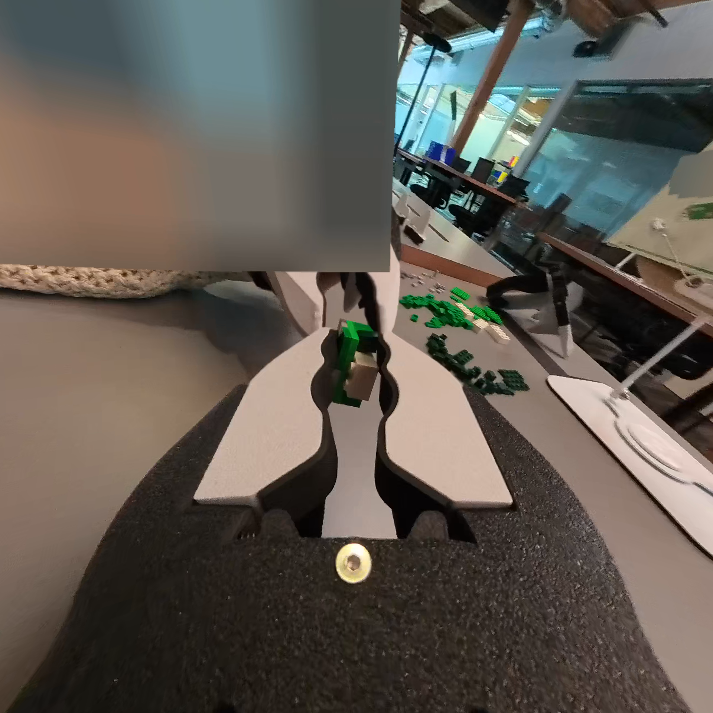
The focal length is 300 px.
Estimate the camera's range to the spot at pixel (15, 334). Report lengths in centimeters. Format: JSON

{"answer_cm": 17.5}

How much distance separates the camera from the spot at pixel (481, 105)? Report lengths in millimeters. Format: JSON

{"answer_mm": 4299}

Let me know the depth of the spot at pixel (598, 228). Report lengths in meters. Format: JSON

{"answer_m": 3.890}

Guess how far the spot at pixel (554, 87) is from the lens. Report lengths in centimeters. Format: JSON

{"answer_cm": 463.4}

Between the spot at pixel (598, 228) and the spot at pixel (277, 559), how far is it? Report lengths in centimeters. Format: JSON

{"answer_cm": 525.6}

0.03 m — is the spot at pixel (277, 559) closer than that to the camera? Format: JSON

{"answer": false}

